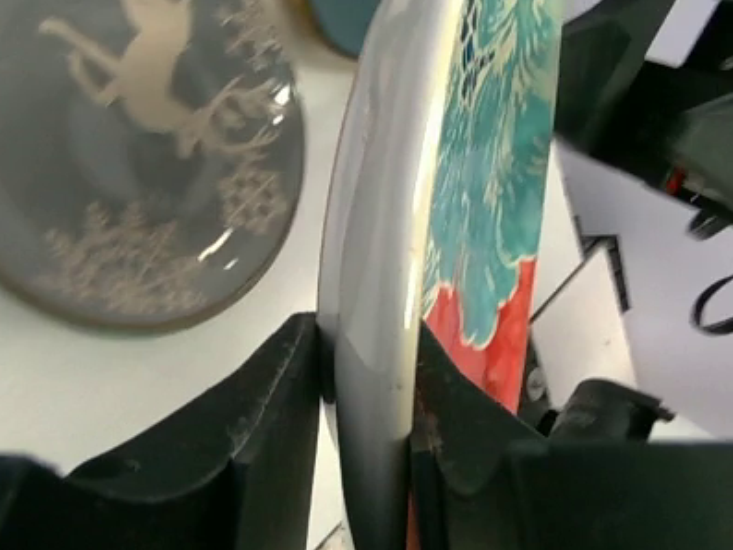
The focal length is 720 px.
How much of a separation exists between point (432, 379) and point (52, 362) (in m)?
0.301

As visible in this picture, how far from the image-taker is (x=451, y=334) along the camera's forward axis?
183 mm

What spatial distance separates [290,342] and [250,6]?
335mm

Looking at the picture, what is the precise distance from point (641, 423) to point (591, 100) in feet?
1.054

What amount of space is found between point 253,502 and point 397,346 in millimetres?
41

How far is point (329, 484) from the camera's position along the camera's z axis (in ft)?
1.624

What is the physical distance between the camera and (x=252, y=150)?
0.419m

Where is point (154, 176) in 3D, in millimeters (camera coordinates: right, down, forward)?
(-111, -52, 378)

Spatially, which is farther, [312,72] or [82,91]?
[312,72]

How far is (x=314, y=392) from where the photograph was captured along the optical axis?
124mm

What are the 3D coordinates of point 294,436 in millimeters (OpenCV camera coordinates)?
(-10, 22, 100)

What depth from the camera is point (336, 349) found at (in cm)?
11.5

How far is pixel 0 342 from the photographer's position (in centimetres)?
33.8

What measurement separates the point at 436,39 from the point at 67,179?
0.922ft

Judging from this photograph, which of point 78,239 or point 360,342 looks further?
point 78,239

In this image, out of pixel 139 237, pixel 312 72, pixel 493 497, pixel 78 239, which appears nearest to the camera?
pixel 493 497

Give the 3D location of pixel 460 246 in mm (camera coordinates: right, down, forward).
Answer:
(24, -7, 179)

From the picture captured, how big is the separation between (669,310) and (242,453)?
2.673ft

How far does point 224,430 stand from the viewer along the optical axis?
8.6 centimetres

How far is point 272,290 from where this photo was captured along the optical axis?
0.457 m

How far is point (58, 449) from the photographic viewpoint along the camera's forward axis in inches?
14.11

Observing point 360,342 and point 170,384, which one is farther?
point 170,384

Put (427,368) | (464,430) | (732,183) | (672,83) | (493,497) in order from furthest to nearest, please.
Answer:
(672,83), (732,183), (427,368), (464,430), (493,497)
